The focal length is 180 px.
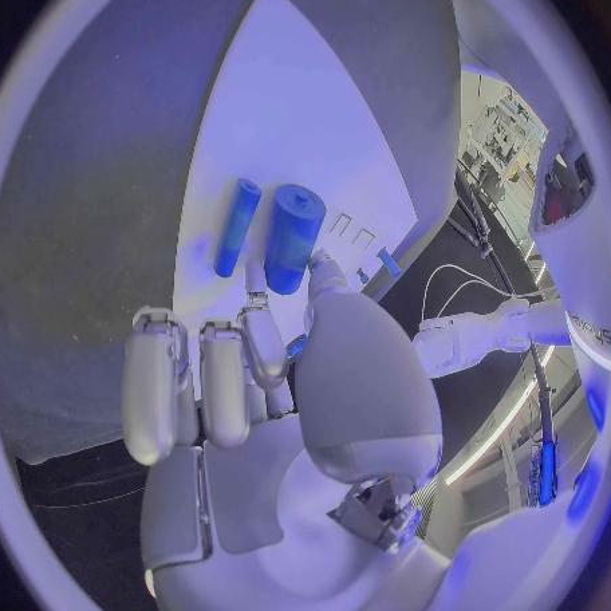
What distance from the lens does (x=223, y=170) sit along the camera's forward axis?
0.258 ft

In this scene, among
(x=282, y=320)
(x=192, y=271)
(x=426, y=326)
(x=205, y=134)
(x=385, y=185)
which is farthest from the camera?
(x=426, y=326)

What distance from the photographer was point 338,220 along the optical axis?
161 millimetres

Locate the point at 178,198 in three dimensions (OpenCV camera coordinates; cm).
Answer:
(-6.7, -4.6, 7.6)

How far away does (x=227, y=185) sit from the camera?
0.086 meters

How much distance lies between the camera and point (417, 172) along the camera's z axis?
0.190 m

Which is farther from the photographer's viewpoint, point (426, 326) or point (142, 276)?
point (426, 326)

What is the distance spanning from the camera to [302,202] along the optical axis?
0.327 ft

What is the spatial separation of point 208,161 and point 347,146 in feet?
0.314

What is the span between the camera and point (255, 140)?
7.7cm

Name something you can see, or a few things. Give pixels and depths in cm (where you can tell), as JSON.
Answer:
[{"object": "thick blue cylinder", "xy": [291, 235]}, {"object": "thin blue rod", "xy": [236, 227], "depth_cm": 9.0}]

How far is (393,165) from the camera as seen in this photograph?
15.4cm

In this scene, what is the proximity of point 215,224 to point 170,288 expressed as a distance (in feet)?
0.171

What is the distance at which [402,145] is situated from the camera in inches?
5.52

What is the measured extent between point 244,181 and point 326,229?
0.092m

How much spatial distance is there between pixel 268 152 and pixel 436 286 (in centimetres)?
81.2

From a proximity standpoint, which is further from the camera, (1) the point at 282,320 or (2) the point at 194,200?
(1) the point at 282,320

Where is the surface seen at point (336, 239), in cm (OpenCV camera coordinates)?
(3.2, -5.3, 17.4)
